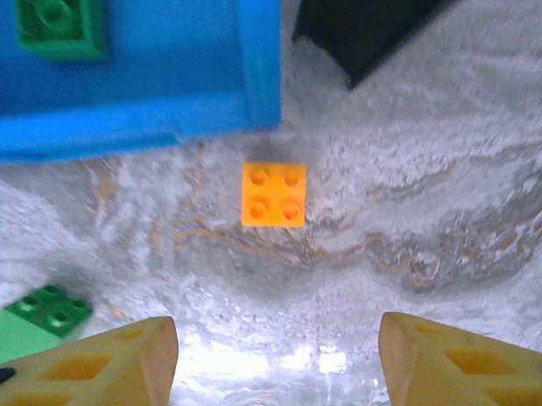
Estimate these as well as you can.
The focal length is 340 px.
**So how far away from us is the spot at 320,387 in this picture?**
0.200 metres

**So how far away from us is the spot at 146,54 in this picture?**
0.177 metres

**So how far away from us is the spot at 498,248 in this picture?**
0.196 metres

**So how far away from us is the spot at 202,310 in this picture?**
0.194 metres

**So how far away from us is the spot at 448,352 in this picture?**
0.069 metres

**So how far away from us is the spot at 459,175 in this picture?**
0.191 metres

